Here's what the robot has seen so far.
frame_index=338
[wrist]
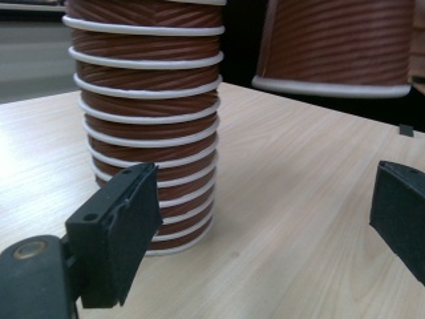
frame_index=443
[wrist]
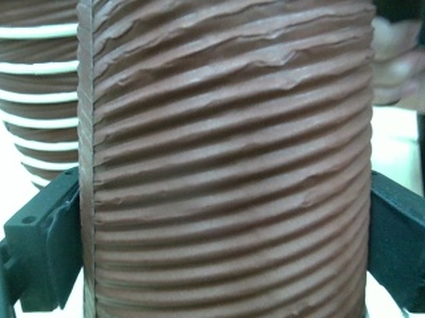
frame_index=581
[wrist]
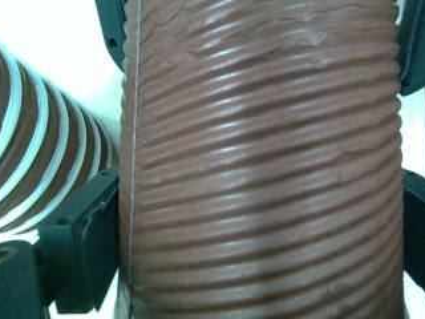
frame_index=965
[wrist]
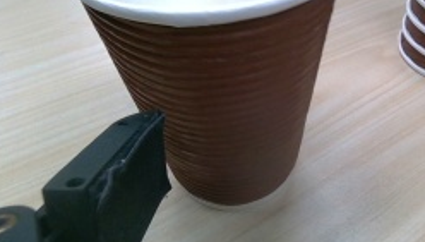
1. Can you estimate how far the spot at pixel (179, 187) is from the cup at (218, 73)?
around 9.3 centimeters
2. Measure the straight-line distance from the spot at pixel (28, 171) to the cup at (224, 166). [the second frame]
around 16.0 centimeters
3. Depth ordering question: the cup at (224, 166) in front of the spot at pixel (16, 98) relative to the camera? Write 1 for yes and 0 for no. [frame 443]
1
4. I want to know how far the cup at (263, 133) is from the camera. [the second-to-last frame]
around 5.1 centimeters
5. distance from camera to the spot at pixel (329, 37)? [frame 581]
around 5.1 centimeters
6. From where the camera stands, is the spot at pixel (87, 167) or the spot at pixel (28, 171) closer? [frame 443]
the spot at pixel (87, 167)
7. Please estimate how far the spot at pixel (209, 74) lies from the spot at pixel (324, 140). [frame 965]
around 10.9 centimeters
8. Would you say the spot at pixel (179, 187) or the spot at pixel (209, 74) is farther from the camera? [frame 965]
the spot at pixel (179, 187)
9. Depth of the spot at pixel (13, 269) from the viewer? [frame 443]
around 6.0 centimeters
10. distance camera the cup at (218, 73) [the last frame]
around 11.0 centimeters
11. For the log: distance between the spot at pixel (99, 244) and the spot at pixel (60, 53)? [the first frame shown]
around 167.9 centimeters
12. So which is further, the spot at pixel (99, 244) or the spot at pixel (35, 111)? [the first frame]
the spot at pixel (35, 111)
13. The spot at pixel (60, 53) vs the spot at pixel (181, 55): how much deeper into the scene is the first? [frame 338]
around 133.4 centimeters
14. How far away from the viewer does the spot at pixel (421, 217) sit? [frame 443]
around 6.7 centimeters
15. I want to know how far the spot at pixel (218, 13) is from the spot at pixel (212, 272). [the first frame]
around 15.9 centimeters
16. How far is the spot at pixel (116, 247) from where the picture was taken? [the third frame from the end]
around 6.0 centimeters
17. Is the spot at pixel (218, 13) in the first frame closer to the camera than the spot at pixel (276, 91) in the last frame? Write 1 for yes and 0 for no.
0
